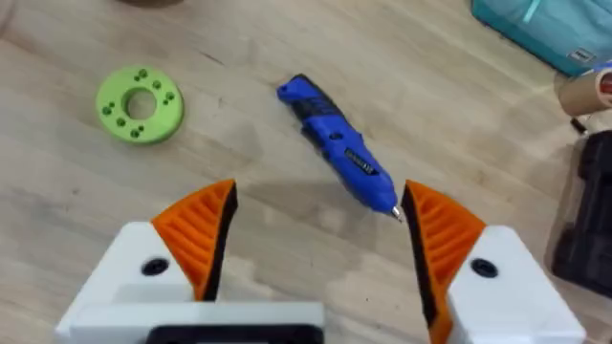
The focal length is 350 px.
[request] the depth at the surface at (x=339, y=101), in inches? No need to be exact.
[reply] 18 in
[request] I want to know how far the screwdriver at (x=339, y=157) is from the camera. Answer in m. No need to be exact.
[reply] 0.42 m
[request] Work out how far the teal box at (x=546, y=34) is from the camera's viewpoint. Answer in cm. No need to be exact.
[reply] 49 cm
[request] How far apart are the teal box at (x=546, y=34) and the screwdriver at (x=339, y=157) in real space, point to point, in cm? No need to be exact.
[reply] 35 cm
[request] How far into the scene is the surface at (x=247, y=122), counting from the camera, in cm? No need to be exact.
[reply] 44 cm
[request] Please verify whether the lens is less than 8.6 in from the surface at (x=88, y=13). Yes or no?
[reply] No
